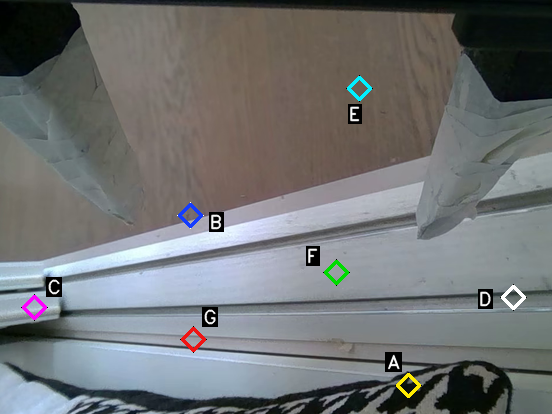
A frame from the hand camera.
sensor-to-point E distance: 28.9 cm
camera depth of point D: 14.9 cm
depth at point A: 12.2 cm
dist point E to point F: 15.4 cm
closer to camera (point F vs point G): point F
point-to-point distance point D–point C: 49.0 cm
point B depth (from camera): 43.7 cm
